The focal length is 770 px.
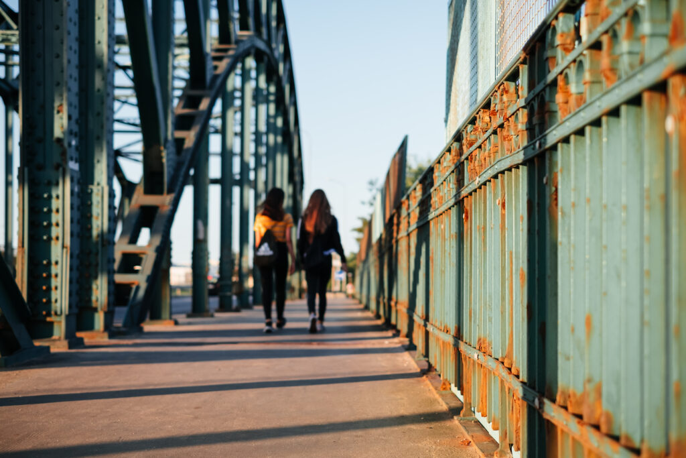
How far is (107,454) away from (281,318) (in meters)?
6.23

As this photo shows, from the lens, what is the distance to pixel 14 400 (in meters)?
4.19

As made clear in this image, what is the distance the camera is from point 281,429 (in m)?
3.55

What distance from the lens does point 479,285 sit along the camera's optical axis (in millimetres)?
3408

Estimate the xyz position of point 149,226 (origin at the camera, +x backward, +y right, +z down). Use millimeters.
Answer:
(-9938, -2511, -35)

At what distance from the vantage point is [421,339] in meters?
5.66

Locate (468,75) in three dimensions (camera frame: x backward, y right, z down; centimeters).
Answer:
(-424, 69, -85)

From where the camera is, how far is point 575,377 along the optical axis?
2053 millimetres

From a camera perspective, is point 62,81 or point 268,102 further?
point 268,102

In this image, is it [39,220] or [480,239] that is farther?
[39,220]

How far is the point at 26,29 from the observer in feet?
21.0

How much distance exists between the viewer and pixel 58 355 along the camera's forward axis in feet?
19.7

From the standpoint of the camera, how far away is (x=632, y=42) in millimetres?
1708

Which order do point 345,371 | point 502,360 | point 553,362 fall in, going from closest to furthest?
point 553,362, point 502,360, point 345,371

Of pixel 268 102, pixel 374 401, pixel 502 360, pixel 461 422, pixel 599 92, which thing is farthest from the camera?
pixel 268 102

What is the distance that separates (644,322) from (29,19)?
6.10m

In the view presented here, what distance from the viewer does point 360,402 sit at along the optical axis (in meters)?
4.25

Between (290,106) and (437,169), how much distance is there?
82.2 feet

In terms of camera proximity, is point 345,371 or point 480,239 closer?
point 480,239

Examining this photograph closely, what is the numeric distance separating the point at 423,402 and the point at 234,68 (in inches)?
420

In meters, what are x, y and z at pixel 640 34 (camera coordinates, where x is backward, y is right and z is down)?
(-1.65, 0.64, -0.42)

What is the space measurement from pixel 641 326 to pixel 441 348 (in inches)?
115

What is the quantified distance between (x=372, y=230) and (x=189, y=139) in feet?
21.7
